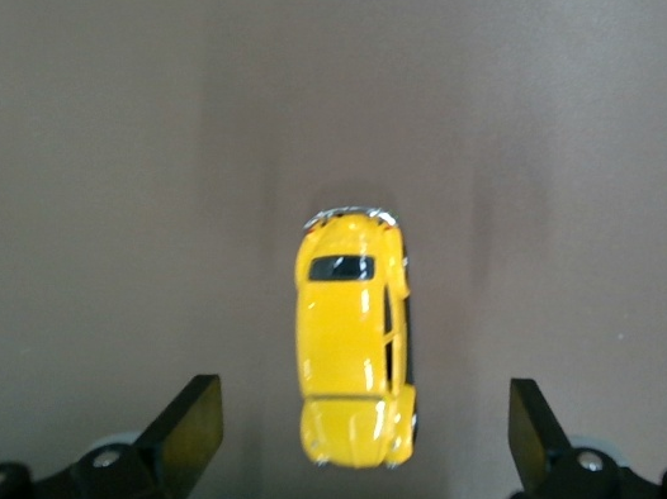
1. How much approach distance remains between the fingertips and the yellow beetle car located at (353, 332)?
about 12 millimeters
2. The yellow beetle car located at (353, 332): lateral and vertical shift needed to align the TCP?
7 millimeters left / 15 millimeters up
